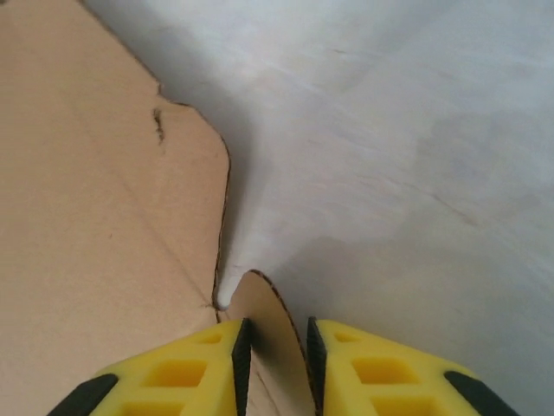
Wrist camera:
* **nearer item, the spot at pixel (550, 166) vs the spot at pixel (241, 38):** the spot at pixel (550, 166)
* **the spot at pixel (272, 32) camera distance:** 88 millimetres
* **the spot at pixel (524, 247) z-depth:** 68 millimetres
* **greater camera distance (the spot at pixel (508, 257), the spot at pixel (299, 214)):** the spot at pixel (299, 214)
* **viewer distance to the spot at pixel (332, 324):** 83 millimetres
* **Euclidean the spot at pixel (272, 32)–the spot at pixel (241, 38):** 10 millimetres
